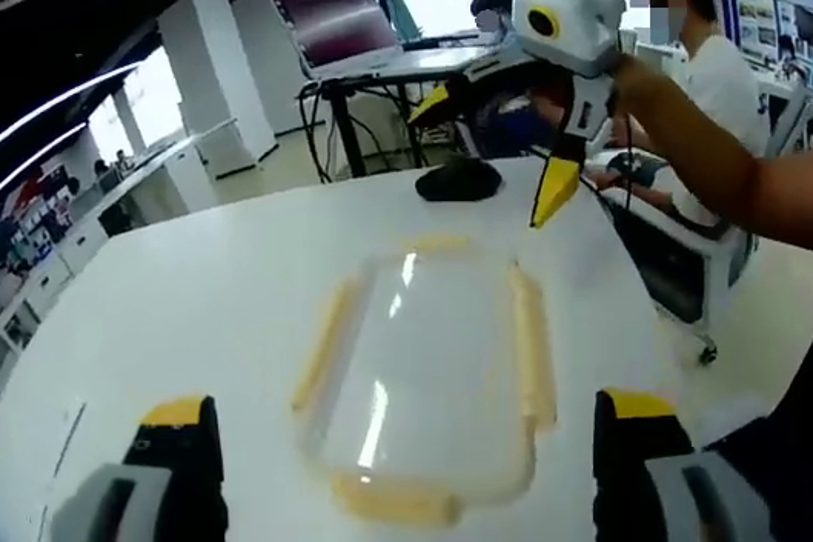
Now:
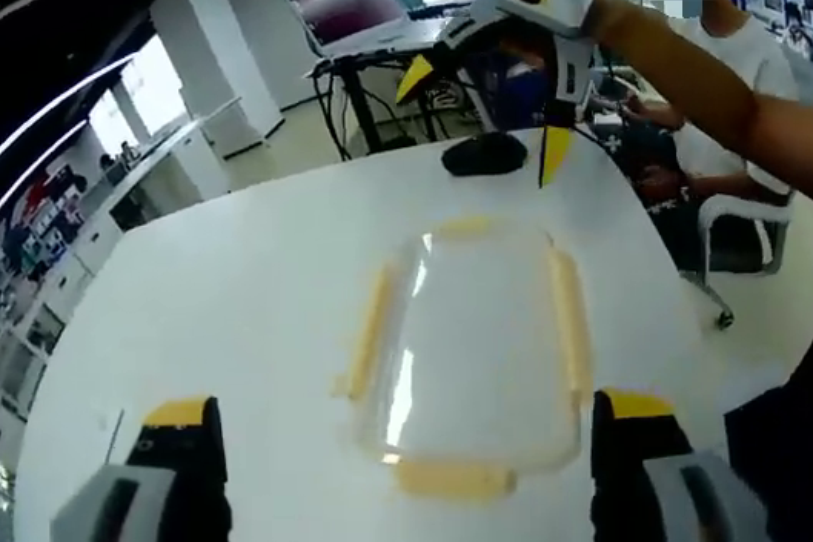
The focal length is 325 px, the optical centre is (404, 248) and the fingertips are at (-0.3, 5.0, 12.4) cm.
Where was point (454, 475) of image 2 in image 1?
[399, 499]
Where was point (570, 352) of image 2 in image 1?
[528, 376]
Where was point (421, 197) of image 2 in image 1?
[391, 220]
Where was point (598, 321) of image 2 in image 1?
[564, 348]
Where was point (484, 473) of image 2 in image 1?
[430, 501]
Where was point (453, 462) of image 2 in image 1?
[400, 486]
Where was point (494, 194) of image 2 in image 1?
[464, 220]
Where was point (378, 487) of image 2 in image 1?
[327, 507]
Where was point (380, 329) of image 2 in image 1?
[333, 345]
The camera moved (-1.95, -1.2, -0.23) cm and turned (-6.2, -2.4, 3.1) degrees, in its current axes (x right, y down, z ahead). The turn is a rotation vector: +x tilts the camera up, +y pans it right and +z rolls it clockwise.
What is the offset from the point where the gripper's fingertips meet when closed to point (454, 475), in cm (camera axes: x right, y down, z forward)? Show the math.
In image 1: (399, 499)
Lens distortion: too large to triangulate
Depth by eye: about 14.7 cm
Right of the camera: about 2.8 cm
Down from the camera: about 12.7 cm
From the fingertips = (right, down, depth) - fingertips = (2.8, 12.7, 14.7) - (-0.3, 5.0, 12.4) = (3.1, 7.7, 2.3) cm
Between the fingers? no
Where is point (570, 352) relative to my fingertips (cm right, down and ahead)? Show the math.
In image 1: (528, 376)
Lens distortion: too large to triangulate
Depth by eye: about 17.1 cm
Right of the camera: about 10.1 cm
Down from the camera: about 6.3 cm
From the fingertips = (right, down, depth) - fingertips = (10.1, 6.3, 17.1) - (-0.3, 5.0, 12.4) = (10.4, 1.3, 4.7) cm
Between the fingers? no
